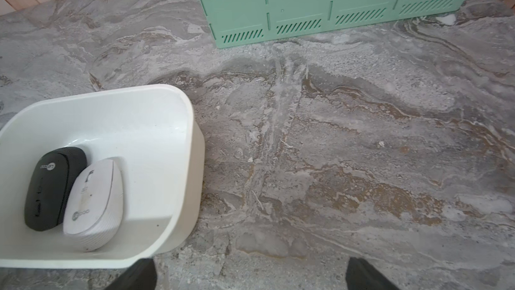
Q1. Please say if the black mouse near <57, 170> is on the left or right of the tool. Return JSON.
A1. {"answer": "left"}

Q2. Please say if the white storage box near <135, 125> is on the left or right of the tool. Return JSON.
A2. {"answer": "left"}

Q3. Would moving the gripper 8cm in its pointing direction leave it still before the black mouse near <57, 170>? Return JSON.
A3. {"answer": true}

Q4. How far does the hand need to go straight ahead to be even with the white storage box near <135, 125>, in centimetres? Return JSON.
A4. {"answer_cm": 20.4}

